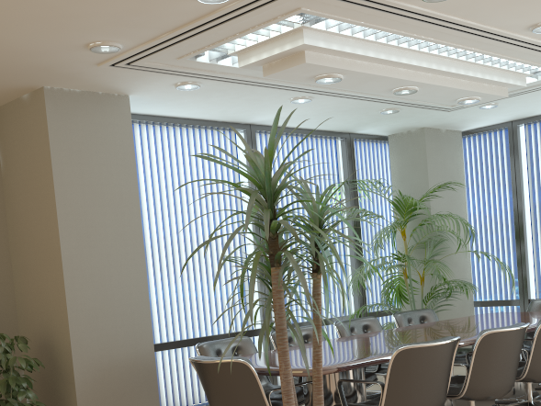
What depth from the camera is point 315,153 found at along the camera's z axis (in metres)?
10.0

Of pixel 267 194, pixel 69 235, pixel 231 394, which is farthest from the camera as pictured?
pixel 69 235

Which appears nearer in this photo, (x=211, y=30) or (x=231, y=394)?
(x=231, y=394)

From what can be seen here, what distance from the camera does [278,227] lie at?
3.30 meters

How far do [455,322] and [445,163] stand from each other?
127 inches

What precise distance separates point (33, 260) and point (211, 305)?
2138 millimetres

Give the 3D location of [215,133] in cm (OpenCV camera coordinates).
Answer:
(-58, -73, 901)

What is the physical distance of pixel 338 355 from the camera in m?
5.81

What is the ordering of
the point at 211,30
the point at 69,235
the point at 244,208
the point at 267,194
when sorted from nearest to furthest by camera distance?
the point at 267,194, the point at 211,30, the point at 69,235, the point at 244,208

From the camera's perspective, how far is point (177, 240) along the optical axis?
28.1ft

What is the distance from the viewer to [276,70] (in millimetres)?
6206

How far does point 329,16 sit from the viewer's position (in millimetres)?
5536

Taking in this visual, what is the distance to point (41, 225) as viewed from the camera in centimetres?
704

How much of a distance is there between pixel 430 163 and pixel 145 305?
456 centimetres

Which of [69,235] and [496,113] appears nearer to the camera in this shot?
[69,235]

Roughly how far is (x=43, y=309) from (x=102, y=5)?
9.87ft

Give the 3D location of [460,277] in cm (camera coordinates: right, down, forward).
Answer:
(249, 97, 1045)

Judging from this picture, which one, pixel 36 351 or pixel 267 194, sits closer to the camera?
pixel 267 194

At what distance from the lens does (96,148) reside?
716 cm

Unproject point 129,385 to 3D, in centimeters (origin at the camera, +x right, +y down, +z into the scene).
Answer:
(-124, 159, 704)

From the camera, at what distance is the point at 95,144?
716cm

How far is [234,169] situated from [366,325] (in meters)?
5.16

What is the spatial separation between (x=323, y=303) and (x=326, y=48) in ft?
14.7
